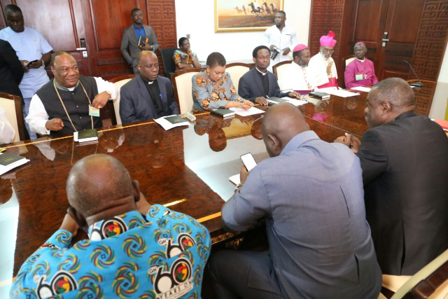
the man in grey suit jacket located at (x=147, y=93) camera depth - 3.36 meters
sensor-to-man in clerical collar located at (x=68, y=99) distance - 3.07 meters
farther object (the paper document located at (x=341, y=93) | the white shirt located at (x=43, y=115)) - The paper document
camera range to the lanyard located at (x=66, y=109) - 3.05 meters
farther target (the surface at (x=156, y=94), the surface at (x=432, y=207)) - The surface at (x=156, y=94)
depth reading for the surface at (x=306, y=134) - 1.79 meters
